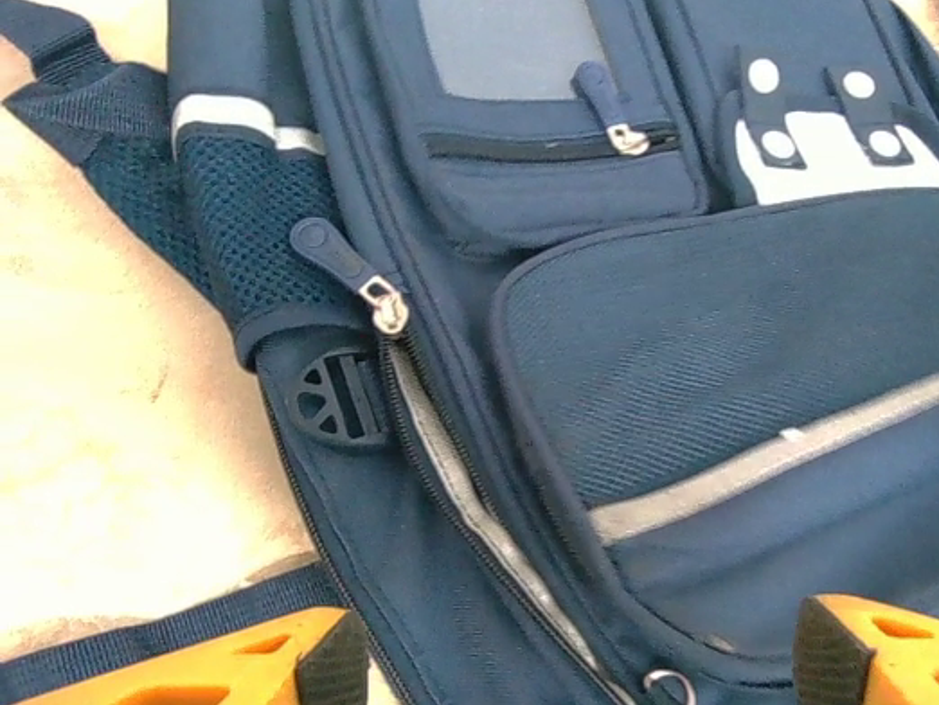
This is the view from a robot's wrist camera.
With pixel x growing to the right, is the strap located at (45,669)'s x-coordinate larger or smaller than the gripper's in the camera image?
smaller
From which side should air be blown at the strap located at (45,669) to move it away from the photo's middle, right or left?
right
